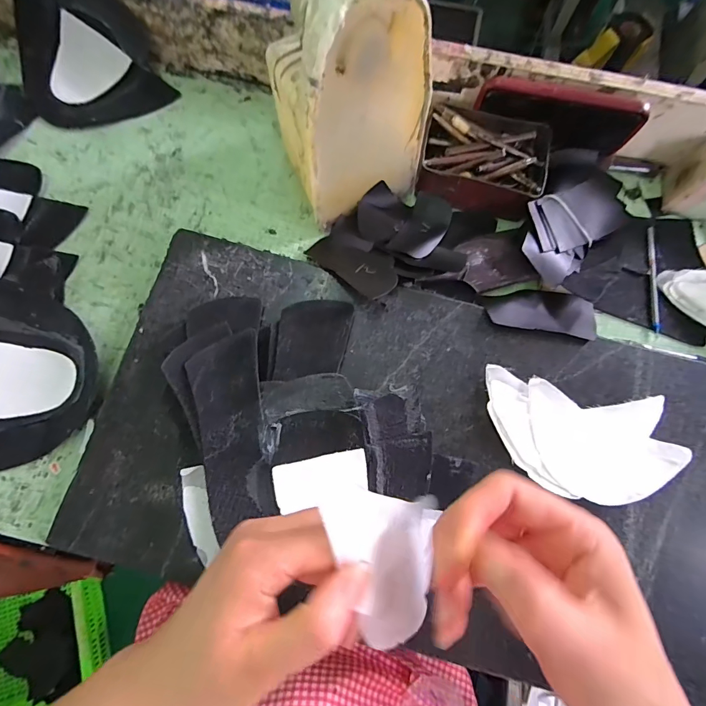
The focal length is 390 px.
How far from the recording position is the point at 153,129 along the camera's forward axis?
1.454ft

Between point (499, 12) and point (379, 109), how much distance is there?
1769 millimetres

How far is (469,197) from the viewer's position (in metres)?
0.411

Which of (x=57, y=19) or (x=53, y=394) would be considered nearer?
(x=53, y=394)

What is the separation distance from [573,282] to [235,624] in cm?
39.9

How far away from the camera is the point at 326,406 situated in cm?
31.9

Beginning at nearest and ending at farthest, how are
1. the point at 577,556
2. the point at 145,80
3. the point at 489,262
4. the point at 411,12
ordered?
1. the point at 577,556
2. the point at 411,12
3. the point at 489,262
4. the point at 145,80

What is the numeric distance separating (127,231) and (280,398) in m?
0.261

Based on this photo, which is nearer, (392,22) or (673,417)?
(392,22)

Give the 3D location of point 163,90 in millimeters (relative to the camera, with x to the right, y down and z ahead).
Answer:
(-222, -308, 454)

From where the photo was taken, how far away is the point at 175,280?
37.3cm

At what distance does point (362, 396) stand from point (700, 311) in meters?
0.359

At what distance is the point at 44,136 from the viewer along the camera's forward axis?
17.07 inches

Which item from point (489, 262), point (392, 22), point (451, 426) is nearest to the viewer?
point (392, 22)

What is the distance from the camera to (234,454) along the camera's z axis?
31.3 cm

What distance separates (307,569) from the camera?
0.551ft

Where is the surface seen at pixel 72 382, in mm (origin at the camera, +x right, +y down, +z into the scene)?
(-261, 28, 360)

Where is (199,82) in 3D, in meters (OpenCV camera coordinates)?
(-0.183, -0.323, 0.462)

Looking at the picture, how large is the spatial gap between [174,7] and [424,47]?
0.301 meters

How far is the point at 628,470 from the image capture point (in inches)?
13.08

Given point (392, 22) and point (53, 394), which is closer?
point (392, 22)

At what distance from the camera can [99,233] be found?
16.05 inches

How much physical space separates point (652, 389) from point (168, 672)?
41.9cm
